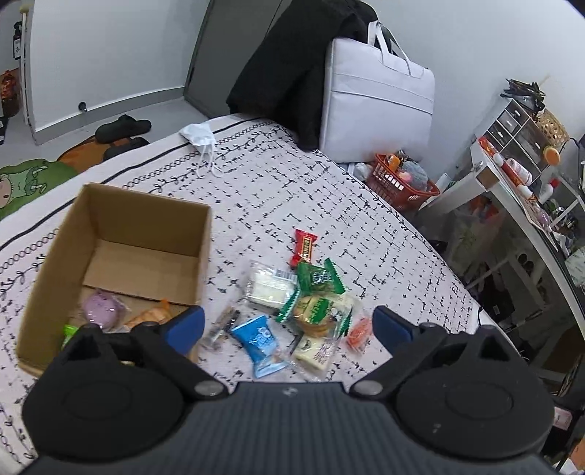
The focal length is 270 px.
Query: What's the z-distance of the white cake @ [268, 288] from the camera? Tell me briefly.
Result: The white cake @ [268, 288] is at a depth of 12.6 inches.
Query: Roughly how far is the cluttered shelf @ [512, 175] from the purple snack @ [100, 307] in the actual scene? Tell me briefly.
Result: The cluttered shelf @ [512, 175] and the purple snack @ [100, 307] are 32.4 inches apart.
Query: How far away from the viewer does the orange basket @ [400, 182] sit? Tell me briefly.
Result: The distance between the lens and the orange basket @ [400, 182] is 20.4 inches.
Query: Let me know whether the brown cardboard box @ [146, 223] is farther from the camera than 20 inches.
Result: no
Query: Estimate the camera's range to the white bag @ [376, 98]. Tell me briefly.
Result: The depth of the white bag @ [376, 98] is 20.4 inches.
